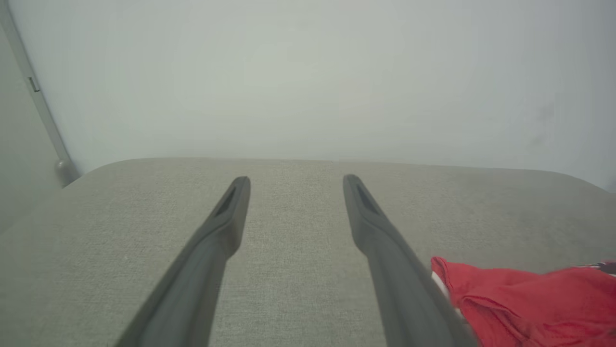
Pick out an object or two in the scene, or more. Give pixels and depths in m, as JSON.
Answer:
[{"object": "garment", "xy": [519, 299], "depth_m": 0.202}]

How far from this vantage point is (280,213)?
0.327 metres

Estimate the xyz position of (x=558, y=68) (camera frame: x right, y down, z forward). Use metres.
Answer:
(0.686, -0.263, 0.602)

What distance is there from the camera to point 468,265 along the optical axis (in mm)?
250

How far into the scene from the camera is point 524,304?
19.9 centimetres

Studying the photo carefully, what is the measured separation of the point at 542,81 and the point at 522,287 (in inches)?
27.42

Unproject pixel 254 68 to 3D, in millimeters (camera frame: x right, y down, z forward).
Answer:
(-124, -234, 569)

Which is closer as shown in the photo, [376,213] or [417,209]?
[376,213]

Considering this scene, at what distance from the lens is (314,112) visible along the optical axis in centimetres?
62.5

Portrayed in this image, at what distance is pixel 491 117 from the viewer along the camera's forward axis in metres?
0.661

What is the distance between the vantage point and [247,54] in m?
0.555

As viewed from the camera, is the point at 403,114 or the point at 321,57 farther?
the point at 403,114

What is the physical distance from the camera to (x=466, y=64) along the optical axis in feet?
1.931

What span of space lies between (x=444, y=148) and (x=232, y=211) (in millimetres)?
759

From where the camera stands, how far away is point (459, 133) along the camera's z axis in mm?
679

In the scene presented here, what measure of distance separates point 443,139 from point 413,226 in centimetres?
47.7

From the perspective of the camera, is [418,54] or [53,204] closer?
[53,204]

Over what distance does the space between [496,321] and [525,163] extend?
773mm
